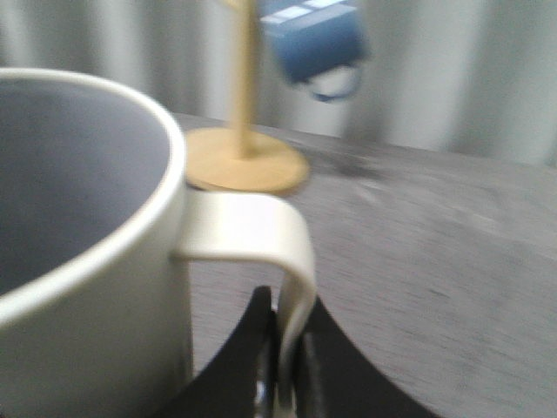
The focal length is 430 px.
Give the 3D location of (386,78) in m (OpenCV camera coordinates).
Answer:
(0.136, -0.147, 0.526)

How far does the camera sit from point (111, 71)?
0.53m

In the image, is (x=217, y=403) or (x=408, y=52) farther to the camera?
(x=408, y=52)

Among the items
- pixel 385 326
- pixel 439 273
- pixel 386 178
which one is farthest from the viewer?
pixel 386 178

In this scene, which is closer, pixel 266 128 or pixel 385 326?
pixel 385 326

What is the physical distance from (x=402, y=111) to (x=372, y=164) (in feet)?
0.38

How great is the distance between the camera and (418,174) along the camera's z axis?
1.521 feet

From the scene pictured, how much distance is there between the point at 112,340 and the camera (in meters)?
0.07

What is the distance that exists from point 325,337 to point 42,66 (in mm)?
571

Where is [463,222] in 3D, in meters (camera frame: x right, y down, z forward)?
(0.166, 0.021, 0.382)

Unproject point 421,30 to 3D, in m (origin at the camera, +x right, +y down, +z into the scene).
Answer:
(0.166, -0.192, 0.494)

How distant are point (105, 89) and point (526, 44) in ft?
1.74

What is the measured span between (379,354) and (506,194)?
0.29 metres

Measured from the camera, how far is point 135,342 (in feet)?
0.24

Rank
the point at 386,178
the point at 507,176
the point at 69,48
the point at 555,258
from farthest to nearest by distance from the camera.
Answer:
the point at 69,48 > the point at 507,176 > the point at 386,178 > the point at 555,258

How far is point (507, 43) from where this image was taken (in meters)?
0.49

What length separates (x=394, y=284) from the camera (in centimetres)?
29.3

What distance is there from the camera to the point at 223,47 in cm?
50.1

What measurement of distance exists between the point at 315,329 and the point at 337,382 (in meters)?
0.02

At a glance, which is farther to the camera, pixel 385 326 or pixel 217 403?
pixel 385 326

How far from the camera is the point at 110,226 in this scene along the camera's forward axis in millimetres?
114

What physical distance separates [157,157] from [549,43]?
541 millimetres

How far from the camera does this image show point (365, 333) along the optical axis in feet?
0.81
